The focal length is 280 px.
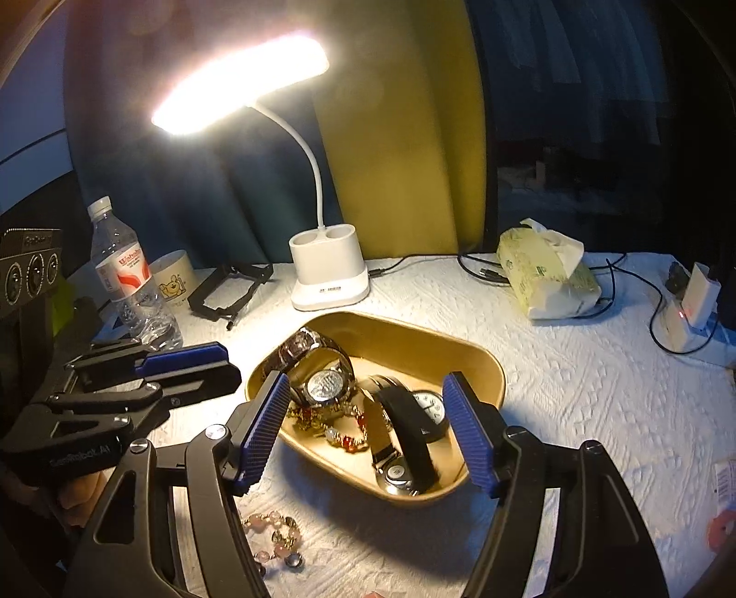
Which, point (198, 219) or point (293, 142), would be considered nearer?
point (293, 142)

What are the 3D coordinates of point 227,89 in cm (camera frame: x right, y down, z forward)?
(-10.7, -16.5, 15.1)

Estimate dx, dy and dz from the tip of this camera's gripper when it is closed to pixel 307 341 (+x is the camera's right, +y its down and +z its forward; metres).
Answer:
(-0.041, -0.011, 0.059)

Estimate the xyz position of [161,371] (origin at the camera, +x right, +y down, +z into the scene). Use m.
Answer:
(-0.120, 0.040, 0.130)

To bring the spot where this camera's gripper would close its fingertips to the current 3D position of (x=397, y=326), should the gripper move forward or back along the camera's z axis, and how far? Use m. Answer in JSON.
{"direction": "forward", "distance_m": 0.083}

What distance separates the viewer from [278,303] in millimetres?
374

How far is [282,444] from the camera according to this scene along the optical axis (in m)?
0.198

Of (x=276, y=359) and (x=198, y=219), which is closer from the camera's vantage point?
(x=276, y=359)

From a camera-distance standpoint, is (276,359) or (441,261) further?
(441,261)

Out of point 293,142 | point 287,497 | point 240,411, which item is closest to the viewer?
point 240,411

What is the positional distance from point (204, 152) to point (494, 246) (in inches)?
19.21

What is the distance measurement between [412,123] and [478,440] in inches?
12.86

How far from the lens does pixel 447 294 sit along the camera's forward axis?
328mm

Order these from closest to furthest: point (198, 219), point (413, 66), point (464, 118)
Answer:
1. point (413, 66)
2. point (464, 118)
3. point (198, 219)

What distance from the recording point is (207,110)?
167 millimetres

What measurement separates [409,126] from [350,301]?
22.6 centimetres

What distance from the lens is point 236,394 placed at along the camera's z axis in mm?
247

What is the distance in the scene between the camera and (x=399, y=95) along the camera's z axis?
0.847 feet

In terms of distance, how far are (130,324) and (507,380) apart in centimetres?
41.3

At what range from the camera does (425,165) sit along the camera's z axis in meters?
0.315

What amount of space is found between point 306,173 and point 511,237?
0.301 m

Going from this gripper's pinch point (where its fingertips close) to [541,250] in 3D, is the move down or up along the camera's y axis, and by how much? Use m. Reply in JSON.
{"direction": "up", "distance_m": 0.093}

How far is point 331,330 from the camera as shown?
24.5 centimetres

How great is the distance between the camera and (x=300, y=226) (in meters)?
0.431

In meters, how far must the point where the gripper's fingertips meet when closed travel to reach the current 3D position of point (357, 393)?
0.101

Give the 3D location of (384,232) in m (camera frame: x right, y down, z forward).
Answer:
(0.026, -0.104, 0.400)

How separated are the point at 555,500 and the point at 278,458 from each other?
201 millimetres
